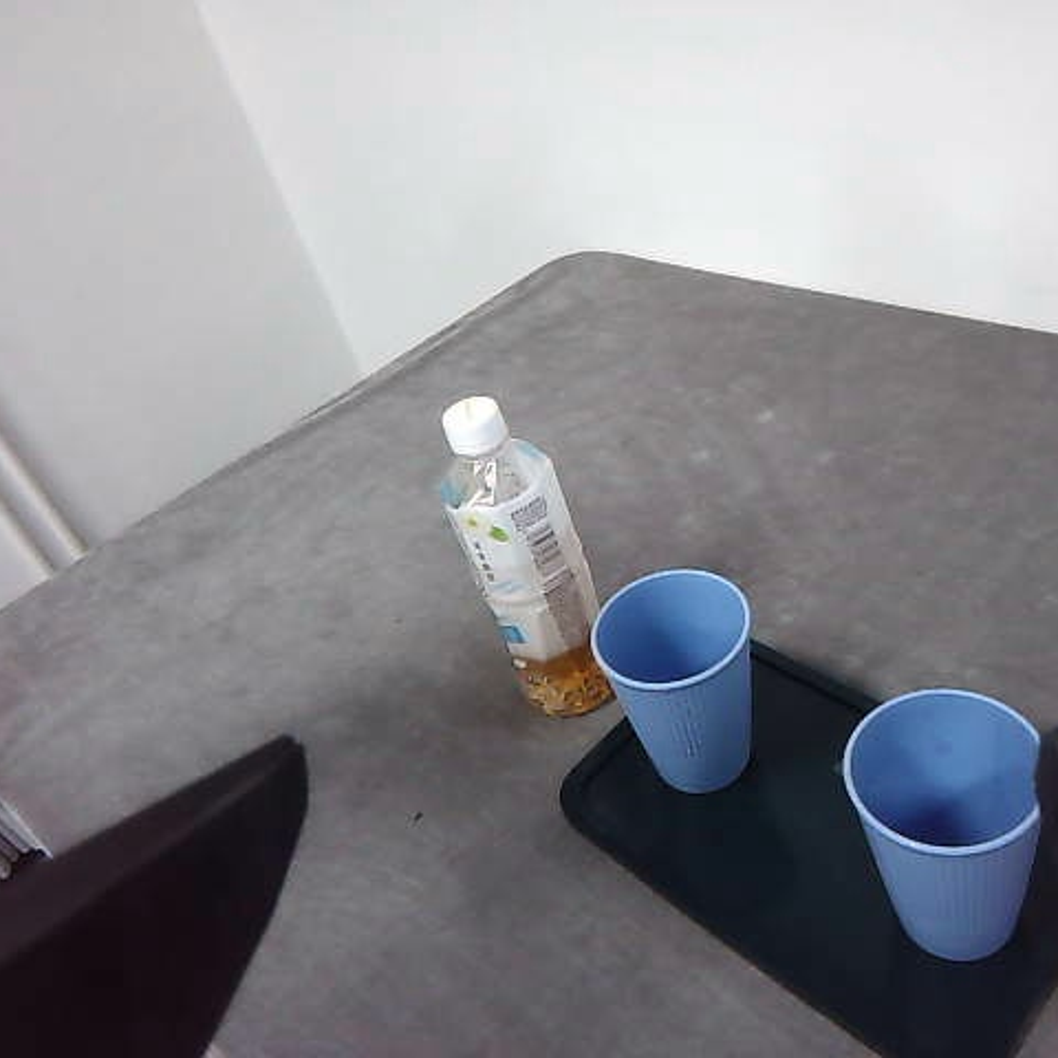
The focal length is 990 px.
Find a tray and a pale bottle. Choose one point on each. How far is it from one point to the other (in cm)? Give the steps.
Tray: pixel (785, 884), depth ≈ 50.1 cm
Pale bottle: pixel (516, 563), depth ≈ 53.7 cm
Offset across the image ≈ 21.4 cm
Depth offset = 53.7 - 50.1 = 3.6 cm
Straight-line distance = sqrt(offset across the image^2 + depth offset^2) = sqrt(21.4^2 + 3.6^2) = 21.7 cm
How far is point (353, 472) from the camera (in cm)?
86.7
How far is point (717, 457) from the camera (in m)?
0.79
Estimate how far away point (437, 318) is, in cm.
137.6
